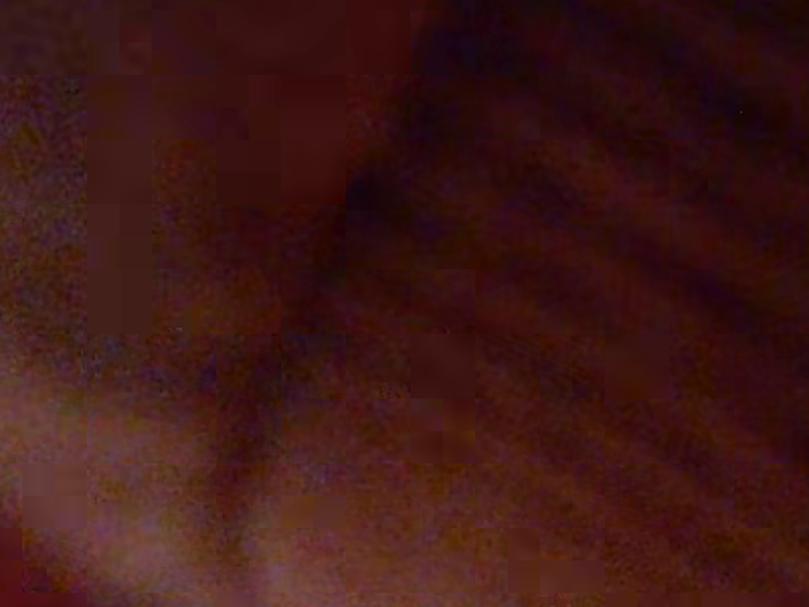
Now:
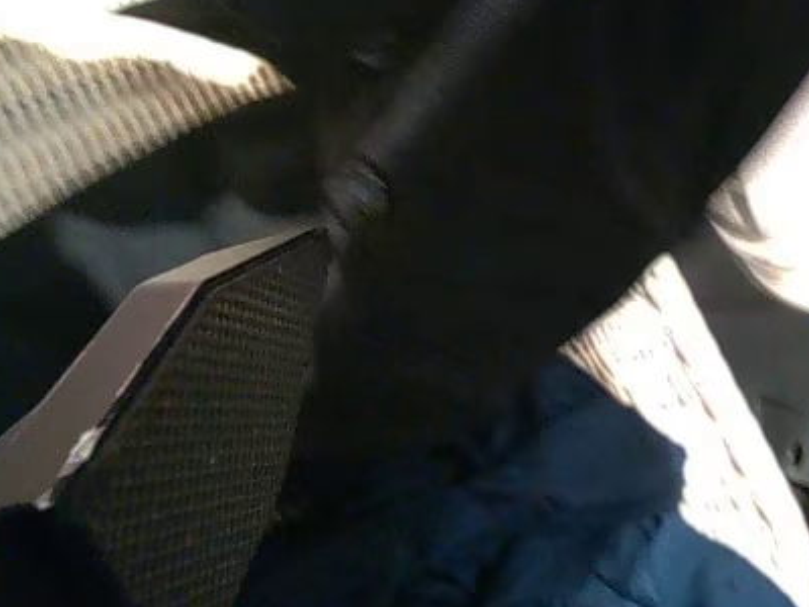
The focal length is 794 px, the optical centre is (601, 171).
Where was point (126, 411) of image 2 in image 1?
on the gripper
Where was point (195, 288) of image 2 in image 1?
on the gripper
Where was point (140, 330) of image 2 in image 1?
on the gripper
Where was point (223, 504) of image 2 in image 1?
on the gripper
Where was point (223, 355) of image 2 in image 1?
on the gripper
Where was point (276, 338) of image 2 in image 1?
on the gripper
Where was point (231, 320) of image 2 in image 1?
on the gripper
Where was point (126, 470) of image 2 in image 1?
on the gripper
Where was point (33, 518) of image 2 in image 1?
on the gripper
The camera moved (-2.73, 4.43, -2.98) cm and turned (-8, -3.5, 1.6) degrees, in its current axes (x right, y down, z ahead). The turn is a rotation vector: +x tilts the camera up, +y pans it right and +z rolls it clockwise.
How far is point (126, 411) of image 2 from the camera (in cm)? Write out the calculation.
Match in image 1: it moves with the camera, so can't triangulate
Estimated depth ≈ 6.2 cm
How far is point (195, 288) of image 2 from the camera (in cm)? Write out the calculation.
Match in image 1: it moves with the camera, so can't triangulate
Estimated depth ≈ 7.6 cm
